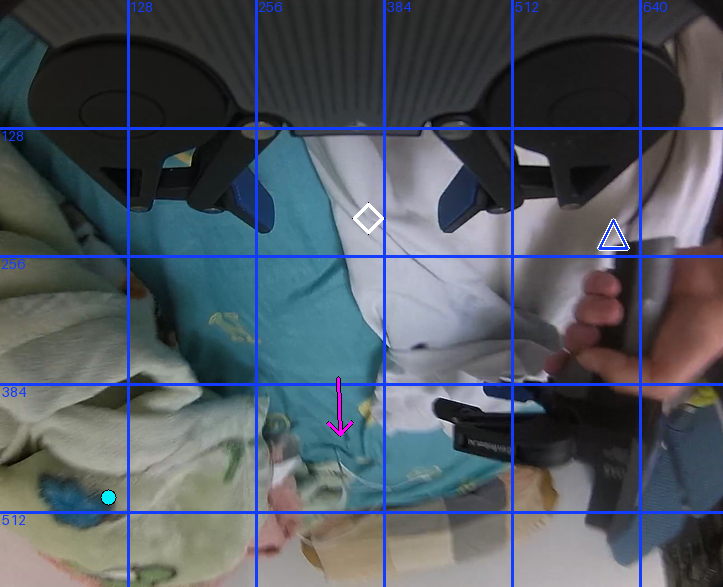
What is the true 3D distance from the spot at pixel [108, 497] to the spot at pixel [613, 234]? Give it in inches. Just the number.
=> 17.2
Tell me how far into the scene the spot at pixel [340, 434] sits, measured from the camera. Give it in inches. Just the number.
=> 19.0
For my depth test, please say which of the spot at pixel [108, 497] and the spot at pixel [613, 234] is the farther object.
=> spot at pixel [613, 234]
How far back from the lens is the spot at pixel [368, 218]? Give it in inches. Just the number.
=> 7.3
